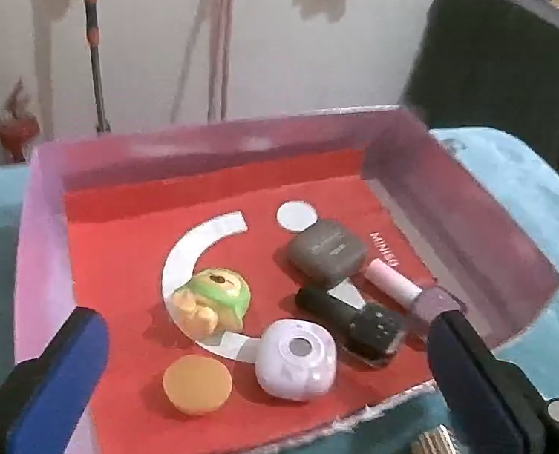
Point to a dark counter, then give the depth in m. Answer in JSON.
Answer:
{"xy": [529, 67], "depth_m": 1.108}

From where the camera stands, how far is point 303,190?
0.389 meters

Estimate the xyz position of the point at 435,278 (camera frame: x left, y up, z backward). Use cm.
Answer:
(-12.0, -4.1, -33.8)

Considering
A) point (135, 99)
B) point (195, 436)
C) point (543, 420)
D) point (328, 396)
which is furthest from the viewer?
point (135, 99)

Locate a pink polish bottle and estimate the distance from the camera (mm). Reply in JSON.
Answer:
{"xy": [407, 297], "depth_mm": 304}

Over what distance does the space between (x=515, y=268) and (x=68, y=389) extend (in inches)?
11.89

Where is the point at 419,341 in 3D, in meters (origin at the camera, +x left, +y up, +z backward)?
(-0.096, -0.079, -0.298)

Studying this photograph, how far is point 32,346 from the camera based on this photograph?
19.9cm

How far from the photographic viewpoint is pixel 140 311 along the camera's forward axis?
287 mm

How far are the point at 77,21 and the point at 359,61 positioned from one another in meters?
0.927

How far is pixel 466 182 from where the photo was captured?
13.28 inches

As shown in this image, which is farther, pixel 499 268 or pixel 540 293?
pixel 499 268

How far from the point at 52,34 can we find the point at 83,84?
0.601 feet

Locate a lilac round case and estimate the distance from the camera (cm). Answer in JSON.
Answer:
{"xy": [297, 357], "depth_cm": 25.0}

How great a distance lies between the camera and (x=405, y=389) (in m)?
0.268

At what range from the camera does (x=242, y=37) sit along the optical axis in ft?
4.204

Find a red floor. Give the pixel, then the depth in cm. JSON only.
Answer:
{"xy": [121, 283], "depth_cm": 30.2}

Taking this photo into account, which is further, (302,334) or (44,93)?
(44,93)

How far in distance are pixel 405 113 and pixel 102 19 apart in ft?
3.366

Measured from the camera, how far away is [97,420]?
0.225 meters

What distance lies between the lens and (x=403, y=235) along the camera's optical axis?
0.366 m

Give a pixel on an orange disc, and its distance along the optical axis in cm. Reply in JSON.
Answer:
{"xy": [197, 384], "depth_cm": 23.6}

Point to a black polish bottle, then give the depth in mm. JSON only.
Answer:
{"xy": [355, 320], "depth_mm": 282}
